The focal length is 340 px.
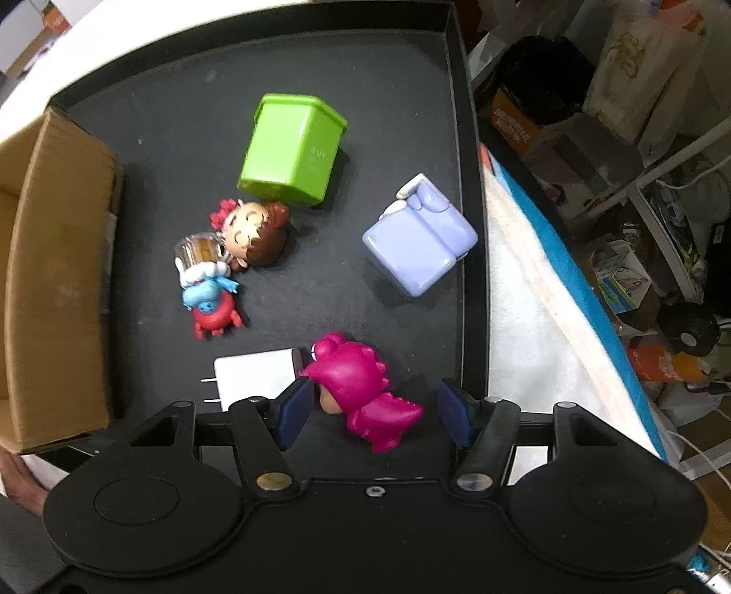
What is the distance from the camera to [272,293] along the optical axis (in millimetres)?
189

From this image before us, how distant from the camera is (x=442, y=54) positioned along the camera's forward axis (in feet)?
0.652

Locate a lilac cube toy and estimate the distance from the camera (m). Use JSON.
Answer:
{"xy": [421, 241], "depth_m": 0.148}

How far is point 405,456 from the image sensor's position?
0.598 feet

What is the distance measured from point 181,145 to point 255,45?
0.339 ft

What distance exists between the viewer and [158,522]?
0.038m

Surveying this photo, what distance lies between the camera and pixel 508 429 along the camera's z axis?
0.078 m

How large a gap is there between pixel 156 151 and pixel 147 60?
109 mm

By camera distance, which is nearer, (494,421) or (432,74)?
(494,421)

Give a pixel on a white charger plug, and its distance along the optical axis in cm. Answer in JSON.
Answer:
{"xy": [256, 374], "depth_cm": 16.6}

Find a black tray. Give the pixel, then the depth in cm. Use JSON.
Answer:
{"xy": [462, 136], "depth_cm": 18.8}

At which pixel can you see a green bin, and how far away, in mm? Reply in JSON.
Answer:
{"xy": [292, 144], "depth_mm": 149}

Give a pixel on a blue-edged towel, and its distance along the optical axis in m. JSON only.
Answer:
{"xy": [548, 297], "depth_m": 0.181}

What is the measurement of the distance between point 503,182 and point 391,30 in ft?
0.489

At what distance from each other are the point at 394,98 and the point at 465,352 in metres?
0.168

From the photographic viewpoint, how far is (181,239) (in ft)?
0.631

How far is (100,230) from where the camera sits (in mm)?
155

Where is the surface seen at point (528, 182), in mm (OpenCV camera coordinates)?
(237, -186, 470)

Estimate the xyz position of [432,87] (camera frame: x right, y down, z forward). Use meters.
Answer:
(0.039, -0.147, 0.197)

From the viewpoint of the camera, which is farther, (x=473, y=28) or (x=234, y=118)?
(x=473, y=28)

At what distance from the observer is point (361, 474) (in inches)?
7.14
